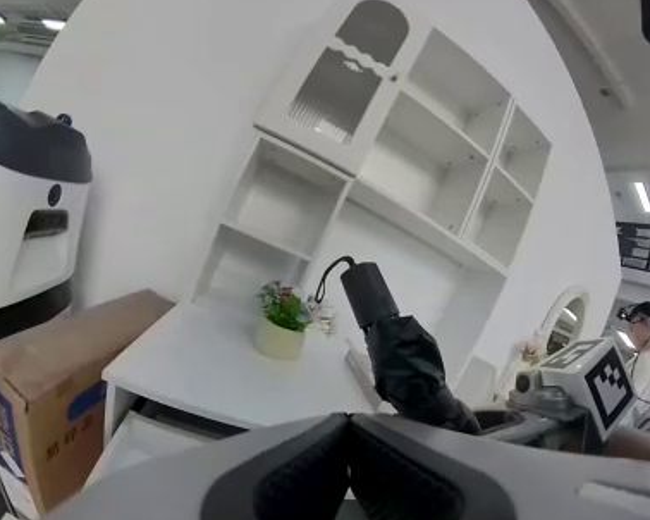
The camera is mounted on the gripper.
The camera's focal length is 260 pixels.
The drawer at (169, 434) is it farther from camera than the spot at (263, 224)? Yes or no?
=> no
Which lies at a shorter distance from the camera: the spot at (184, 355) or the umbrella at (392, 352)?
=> the umbrella at (392, 352)
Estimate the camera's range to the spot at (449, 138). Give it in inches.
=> 32.3 inches
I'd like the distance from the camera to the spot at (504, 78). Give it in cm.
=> 104.6 centimetres
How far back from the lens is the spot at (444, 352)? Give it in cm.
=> 99.3 centimetres
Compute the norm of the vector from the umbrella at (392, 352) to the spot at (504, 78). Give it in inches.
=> 63.5 inches
